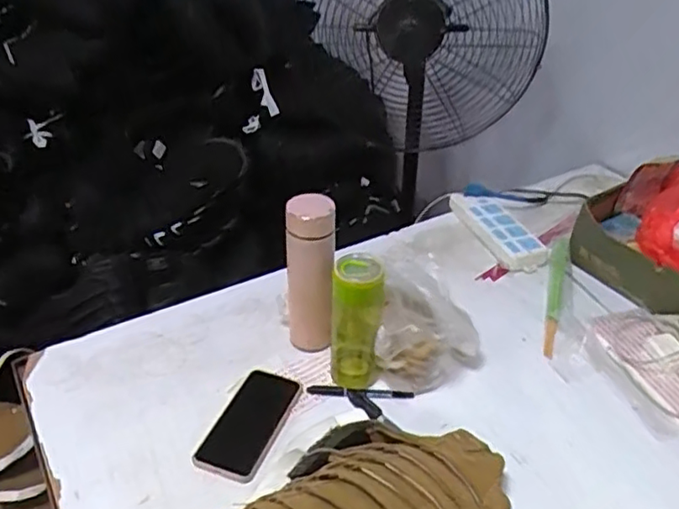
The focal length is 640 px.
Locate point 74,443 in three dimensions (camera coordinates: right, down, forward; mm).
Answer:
(-336, 240, 812)

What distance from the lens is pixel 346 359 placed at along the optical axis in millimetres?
917

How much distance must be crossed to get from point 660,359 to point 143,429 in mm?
732

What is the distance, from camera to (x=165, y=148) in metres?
1.863

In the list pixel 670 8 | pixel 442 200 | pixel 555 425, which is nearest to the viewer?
pixel 555 425

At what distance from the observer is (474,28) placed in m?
1.407

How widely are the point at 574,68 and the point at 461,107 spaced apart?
273 millimetres

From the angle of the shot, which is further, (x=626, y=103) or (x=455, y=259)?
(x=626, y=103)

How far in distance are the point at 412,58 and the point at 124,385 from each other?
0.972 meters

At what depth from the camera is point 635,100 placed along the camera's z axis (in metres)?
1.612

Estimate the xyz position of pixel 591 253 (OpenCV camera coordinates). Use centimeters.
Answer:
(42.5, -0.2, 108.2)

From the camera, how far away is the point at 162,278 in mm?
1663

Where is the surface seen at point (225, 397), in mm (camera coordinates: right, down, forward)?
(-156, 196, 875)

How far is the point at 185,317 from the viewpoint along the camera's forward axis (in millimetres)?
1028

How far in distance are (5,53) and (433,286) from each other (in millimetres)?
1255

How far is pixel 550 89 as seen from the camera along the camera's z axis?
1538 millimetres

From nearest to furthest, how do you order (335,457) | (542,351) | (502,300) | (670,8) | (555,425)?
(335,457) → (555,425) → (542,351) → (502,300) → (670,8)

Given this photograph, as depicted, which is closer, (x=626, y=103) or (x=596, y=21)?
(x=596, y=21)

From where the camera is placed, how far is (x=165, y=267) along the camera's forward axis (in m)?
1.677

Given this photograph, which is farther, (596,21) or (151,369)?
(596,21)

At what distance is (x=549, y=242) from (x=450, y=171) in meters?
0.485

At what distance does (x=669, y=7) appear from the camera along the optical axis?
147.9 cm

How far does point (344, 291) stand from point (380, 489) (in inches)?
11.56
